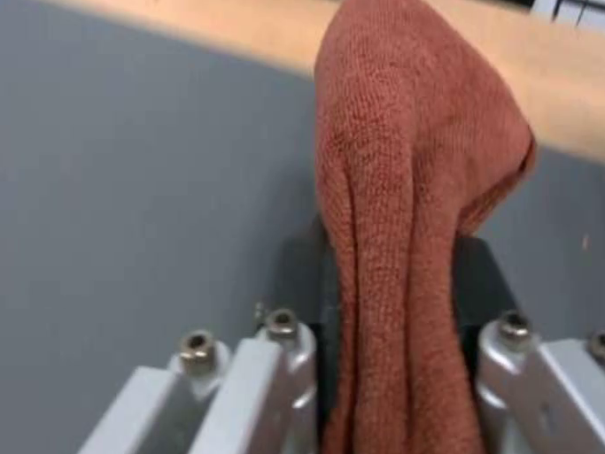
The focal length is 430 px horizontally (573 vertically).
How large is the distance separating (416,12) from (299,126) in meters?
0.18

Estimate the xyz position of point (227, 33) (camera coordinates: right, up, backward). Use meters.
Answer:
(-0.069, 0.135, -0.405)

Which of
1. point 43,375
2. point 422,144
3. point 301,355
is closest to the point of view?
point 301,355

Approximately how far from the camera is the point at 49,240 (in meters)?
0.23

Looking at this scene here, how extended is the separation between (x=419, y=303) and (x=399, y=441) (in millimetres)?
23

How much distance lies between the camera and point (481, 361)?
83mm

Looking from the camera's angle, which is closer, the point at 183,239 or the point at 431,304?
the point at 431,304

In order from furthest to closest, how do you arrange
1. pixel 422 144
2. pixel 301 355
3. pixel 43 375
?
pixel 43 375, pixel 422 144, pixel 301 355

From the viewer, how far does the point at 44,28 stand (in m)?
0.38

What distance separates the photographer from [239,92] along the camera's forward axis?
1.091ft

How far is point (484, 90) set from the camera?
13.2 cm

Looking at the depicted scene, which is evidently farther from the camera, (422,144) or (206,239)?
(206,239)

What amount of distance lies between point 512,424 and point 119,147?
0.863 ft

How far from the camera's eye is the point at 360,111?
112 millimetres

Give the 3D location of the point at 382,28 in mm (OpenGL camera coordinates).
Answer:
(24, 45, -127)

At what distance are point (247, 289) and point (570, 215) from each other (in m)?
0.20

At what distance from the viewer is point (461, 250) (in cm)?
10.8

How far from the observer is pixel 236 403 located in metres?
0.07

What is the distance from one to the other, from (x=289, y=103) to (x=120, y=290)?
165mm

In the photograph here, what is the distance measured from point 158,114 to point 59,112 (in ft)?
0.21

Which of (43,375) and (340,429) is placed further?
(43,375)

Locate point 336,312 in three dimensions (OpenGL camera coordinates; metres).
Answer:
(0.008, -0.014, -0.093)

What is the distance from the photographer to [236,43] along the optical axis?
1.282 feet
